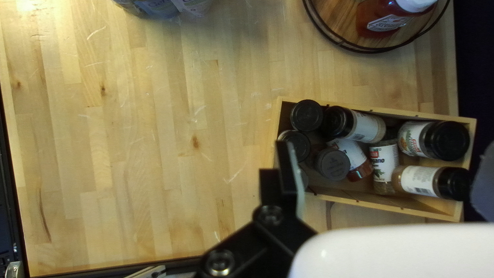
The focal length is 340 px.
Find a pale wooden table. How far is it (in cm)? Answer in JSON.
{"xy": [141, 173], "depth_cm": 57.2}
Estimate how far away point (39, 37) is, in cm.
54.8
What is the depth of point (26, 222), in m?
0.569
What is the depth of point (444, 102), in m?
0.589
